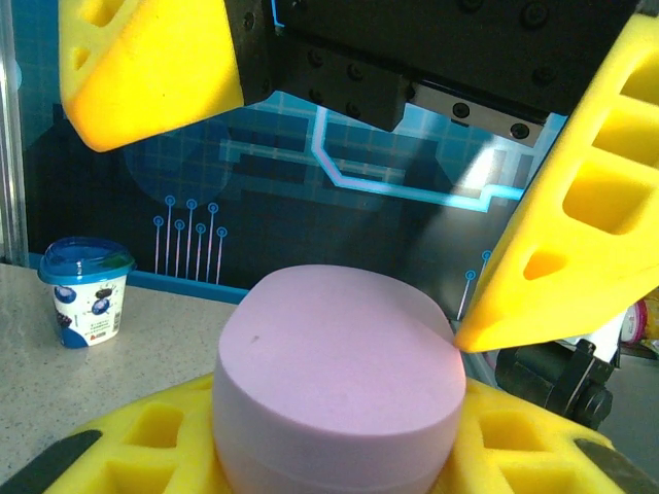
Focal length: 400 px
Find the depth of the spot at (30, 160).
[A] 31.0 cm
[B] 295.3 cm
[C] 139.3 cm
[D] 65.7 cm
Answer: [D] 65.7 cm
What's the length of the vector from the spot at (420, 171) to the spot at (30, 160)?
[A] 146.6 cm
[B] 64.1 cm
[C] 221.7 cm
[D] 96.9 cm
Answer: [B] 64.1 cm
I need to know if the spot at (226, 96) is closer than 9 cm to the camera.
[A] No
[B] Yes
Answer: [A] No
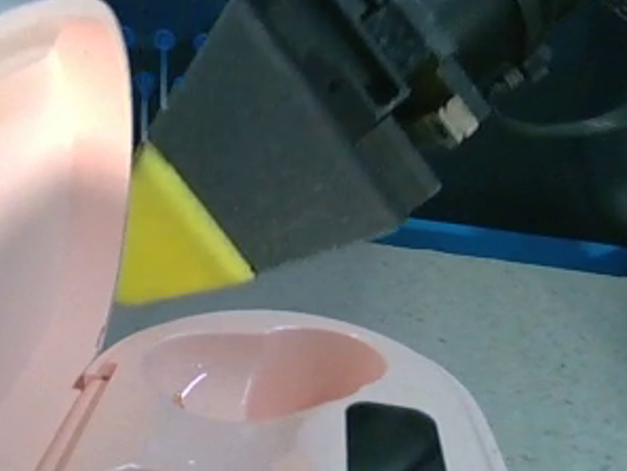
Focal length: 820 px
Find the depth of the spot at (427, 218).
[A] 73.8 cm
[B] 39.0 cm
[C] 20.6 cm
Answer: [A] 73.8 cm
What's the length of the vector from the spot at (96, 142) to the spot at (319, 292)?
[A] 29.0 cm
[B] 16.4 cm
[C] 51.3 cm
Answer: [C] 51.3 cm
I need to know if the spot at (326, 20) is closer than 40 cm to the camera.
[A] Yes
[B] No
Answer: [A] Yes
